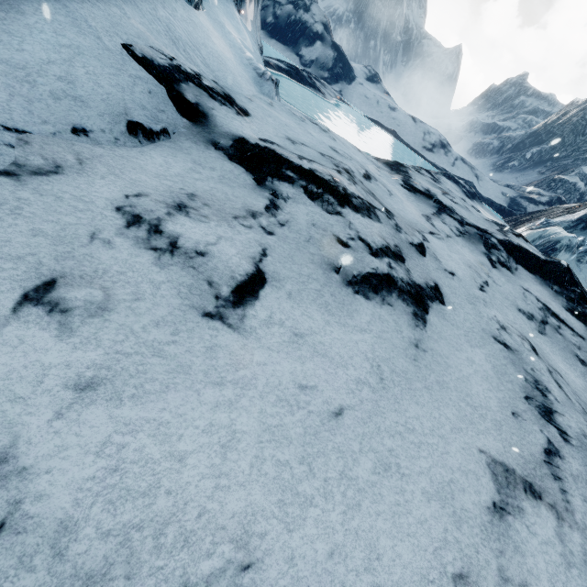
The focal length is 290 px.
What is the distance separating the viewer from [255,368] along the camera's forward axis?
247 centimetres

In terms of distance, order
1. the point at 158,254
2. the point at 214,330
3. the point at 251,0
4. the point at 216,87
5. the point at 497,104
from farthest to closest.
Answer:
1. the point at 497,104
2. the point at 251,0
3. the point at 216,87
4. the point at 158,254
5. the point at 214,330

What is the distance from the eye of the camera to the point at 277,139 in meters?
6.37

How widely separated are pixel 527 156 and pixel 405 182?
57.9 metres

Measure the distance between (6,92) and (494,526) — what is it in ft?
20.6

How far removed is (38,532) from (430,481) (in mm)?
2771

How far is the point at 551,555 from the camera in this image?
2.62 m

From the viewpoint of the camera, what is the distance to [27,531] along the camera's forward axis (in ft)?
4.37

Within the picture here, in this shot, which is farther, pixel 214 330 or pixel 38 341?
pixel 214 330

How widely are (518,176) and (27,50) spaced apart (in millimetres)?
65027

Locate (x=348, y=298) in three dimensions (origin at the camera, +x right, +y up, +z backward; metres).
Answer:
(0.72, -0.07, -3.88)

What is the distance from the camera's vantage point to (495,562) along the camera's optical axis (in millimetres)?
2334

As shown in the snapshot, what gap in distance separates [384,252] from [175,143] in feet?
12.3

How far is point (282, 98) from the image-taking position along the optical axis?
14086mm

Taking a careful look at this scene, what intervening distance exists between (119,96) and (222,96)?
8.40 feet

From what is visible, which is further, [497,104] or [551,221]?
[497,104]

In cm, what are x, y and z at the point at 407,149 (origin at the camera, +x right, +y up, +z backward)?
(1224, 1539, -3147)

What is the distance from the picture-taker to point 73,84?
11.9 ft

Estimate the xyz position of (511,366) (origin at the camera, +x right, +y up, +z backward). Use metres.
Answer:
(3.80, -1.27, -5.12)

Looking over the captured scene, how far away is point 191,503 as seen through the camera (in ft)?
5.49

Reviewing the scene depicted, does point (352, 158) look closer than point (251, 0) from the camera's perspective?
Yes

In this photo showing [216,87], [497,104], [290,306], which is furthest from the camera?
[497,104]

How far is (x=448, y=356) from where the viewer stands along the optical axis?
14.4 ft
